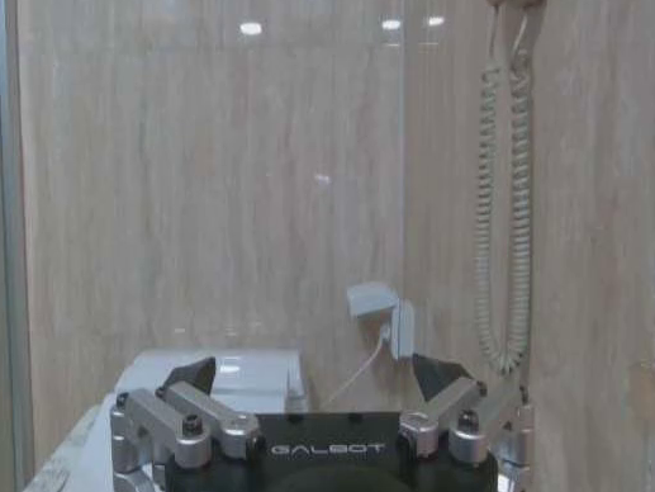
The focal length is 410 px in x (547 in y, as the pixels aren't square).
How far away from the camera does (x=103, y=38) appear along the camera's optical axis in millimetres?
1013

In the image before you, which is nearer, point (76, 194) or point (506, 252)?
point (506, 252)

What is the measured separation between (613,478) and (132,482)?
32.4 cm

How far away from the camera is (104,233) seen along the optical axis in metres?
1.035

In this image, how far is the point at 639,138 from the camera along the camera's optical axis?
287mm

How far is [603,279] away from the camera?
0.319 meters

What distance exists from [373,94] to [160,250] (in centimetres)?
62.0

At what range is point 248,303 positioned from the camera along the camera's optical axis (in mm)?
1052

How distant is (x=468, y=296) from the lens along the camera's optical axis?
58.8 centimetres

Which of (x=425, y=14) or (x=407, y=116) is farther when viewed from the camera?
(x=407, y=116)

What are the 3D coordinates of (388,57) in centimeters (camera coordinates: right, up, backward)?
(14.8, 34.9, -102.6)

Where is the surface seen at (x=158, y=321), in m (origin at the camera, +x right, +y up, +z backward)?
(-0.443, -0.148, -1.046)

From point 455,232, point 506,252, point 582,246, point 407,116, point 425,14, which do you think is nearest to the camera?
point 582,246

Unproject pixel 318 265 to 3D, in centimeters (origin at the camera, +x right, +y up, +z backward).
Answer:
(-2.5, -3.8, -105.0)

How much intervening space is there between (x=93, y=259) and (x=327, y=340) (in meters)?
0.635

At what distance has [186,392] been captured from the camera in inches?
5.82

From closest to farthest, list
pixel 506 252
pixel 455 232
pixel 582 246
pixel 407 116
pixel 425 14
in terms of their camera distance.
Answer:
pixel 582 246 → pixel 506 252 → pixel 455 232 → pixel 425 14 → pixel 407 116

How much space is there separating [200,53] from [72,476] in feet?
2.481

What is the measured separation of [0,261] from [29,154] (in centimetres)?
22.2

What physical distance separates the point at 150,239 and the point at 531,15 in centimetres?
92.1

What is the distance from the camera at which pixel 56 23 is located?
3.317 feet

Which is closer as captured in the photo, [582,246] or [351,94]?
[582,246]

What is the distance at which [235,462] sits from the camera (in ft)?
0.413
